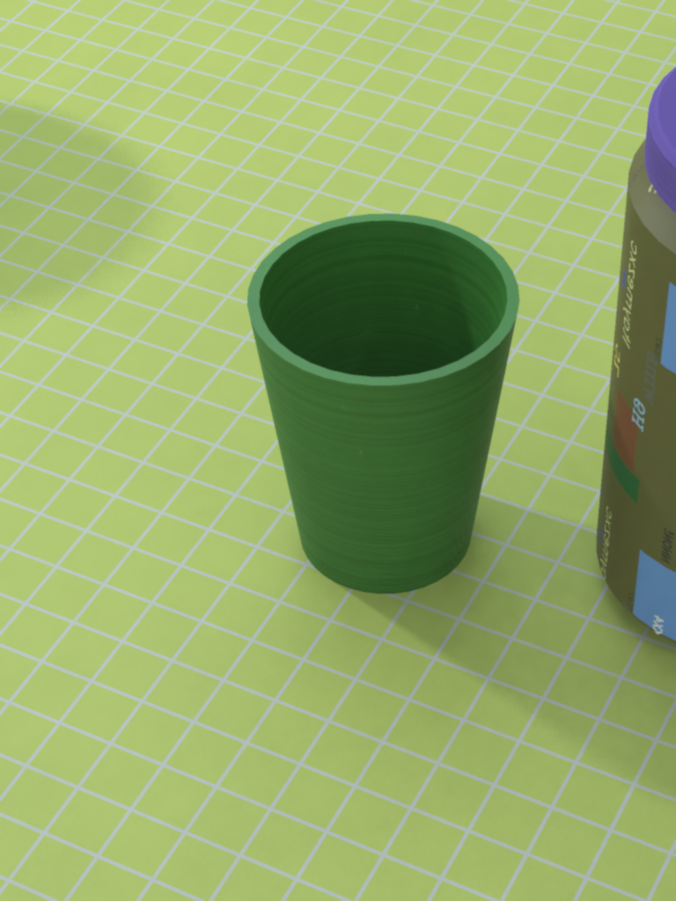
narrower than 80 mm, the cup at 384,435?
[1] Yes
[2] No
1
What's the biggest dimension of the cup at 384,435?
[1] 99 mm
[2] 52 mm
1
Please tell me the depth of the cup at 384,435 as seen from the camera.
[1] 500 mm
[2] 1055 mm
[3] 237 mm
1
